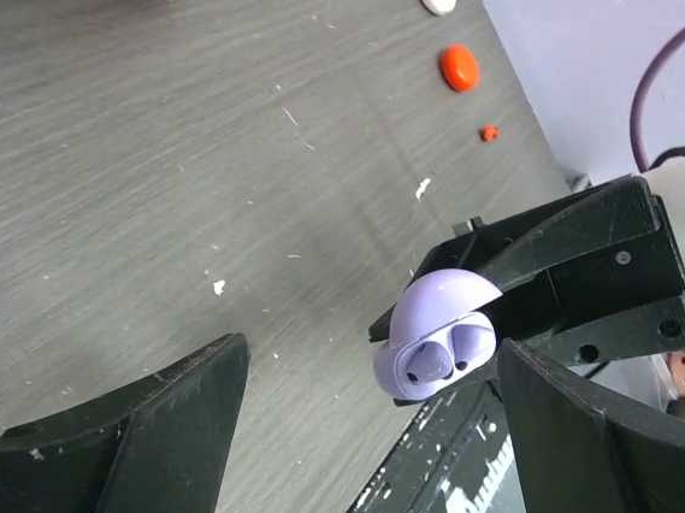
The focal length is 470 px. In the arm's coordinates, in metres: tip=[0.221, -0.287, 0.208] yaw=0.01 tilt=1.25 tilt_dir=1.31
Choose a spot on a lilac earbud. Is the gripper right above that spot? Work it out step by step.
Lilac earbud: at (430, 366)
Where the gripper would land: (178, 378)
Gap right in the image ≈ 0.022 m
Gap up in the image ≈ -0.006 m, after correcting for the viewing angle (in raw pixels, the point is above the landing spot)
Image right, in the arm's axes = (cos(yaw), sin(yaw)) = (cos(0.01), sin(0.01)) = (1.000, 0.010)
Image up, in the arm's axes = (-sin(yaw), cos(yaw)) = (-0.010, 1.000)
Move = gap right × image right + gap up × image up = 0.022 × (1.000, 0.010) + (-0.006) × (-0.010, 1.000) = (0.022, -0.006) m
New position = tip + move = (0.221, -0.287) + (0.022, -0.006) = (0.243, -0.293) m
Length of the move = √(0.022² + (-0.006)²) = 0.023 m
Lined up (within 0.02 m)? 0.023 ≥ 0.02, so no
